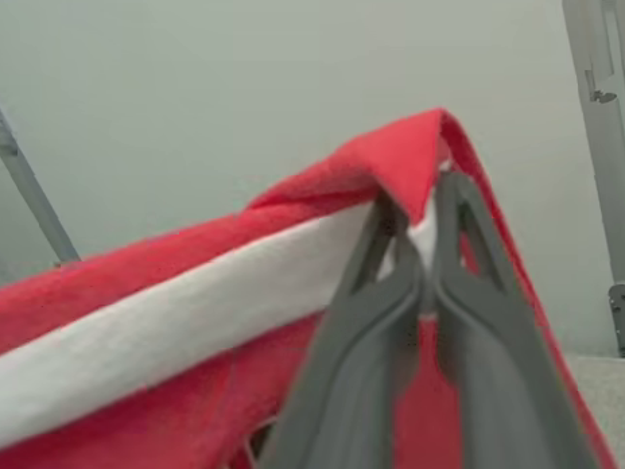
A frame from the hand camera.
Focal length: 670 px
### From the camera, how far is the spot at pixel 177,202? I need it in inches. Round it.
about 43 inches

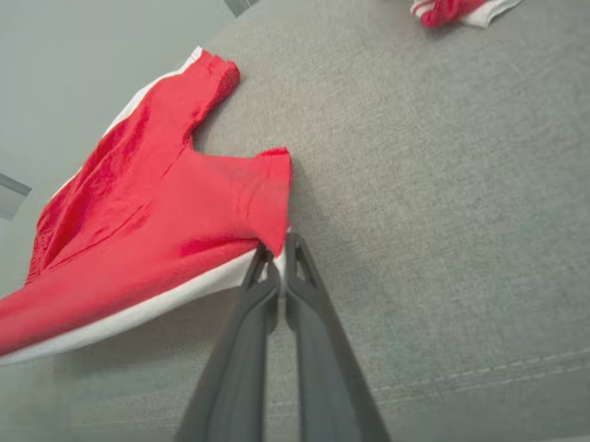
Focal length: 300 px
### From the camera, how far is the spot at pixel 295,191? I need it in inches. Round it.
about 8 inches

